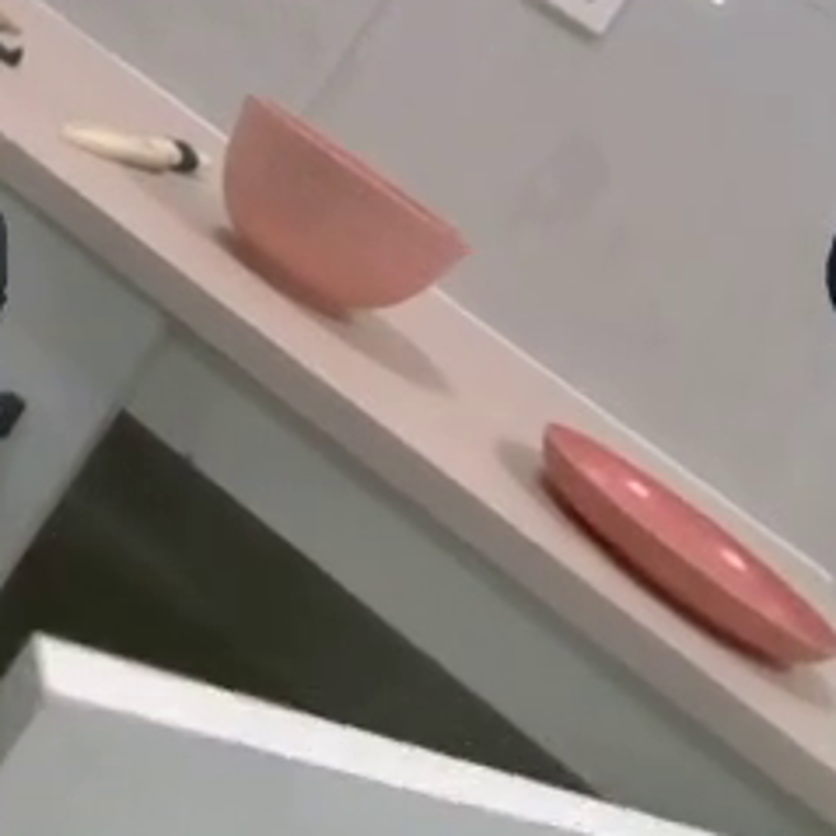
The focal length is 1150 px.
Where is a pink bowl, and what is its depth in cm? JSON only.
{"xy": [341, 239], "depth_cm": 56.6}
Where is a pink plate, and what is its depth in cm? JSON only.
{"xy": [645, 522], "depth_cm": 50.7}
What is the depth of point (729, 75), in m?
1.007
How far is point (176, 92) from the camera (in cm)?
114.2
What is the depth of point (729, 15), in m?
1.008
